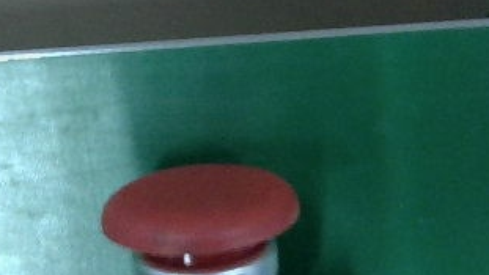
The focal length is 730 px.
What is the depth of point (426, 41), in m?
0.155
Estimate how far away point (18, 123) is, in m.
0.168
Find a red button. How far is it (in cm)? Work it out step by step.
Location: (206, 211)
Edges: (102, 216), (296, 216)
Span in the image = 296 - 102 = 194 px
Physical span ≈ 3.9 cm
Depth = focal length × physical span / span in the image = 730 × 3.9 / 194 = 14.7 cm
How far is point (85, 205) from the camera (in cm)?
17.0
